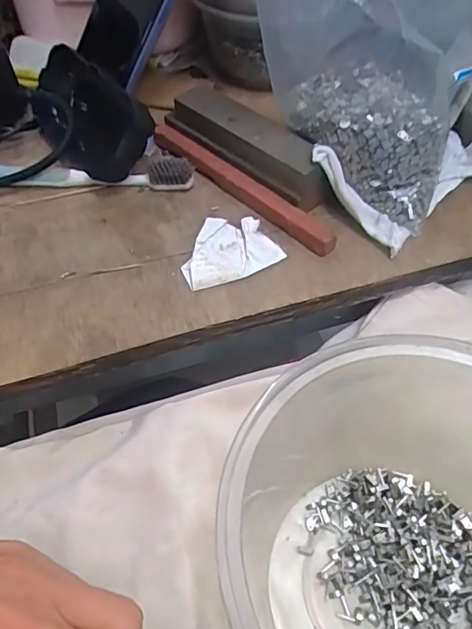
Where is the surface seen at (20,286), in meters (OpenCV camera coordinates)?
(-0.113, -0.015, 0.269)

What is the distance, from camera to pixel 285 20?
0.901ft

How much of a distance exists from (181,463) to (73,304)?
0.324ft

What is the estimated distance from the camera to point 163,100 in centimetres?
37.4

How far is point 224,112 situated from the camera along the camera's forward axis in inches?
12.30

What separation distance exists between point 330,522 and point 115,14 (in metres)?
0.374

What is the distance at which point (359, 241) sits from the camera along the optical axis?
0.290 metres

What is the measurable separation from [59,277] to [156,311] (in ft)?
0.190

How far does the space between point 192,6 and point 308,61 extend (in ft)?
0.352

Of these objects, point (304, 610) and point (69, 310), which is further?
point (69, 310)

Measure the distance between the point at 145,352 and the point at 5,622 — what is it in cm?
12.7

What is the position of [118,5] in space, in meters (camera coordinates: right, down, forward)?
(-0.085, -0.224, 0.370)

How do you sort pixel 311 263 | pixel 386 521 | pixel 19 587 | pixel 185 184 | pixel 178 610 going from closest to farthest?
1. pixel 19 587
2. pixel 178 610
3. pixel 386 521
4. pixel 311 263
5. pixel 185 184

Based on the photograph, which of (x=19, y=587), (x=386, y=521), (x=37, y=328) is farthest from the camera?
(x=37, y=328)

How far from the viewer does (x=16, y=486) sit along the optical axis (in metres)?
0.237

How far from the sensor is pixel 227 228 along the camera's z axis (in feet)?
0.920

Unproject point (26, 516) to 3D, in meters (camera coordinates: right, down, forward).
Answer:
(-0.091, 0.089, 0.223)

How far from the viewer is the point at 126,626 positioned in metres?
0.170

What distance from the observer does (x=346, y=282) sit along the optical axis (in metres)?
0.267

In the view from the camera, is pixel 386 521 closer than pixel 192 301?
Yes

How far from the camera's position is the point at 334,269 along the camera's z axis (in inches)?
10.86

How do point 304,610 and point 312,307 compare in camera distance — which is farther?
point 312,307

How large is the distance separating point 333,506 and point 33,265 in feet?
0.646
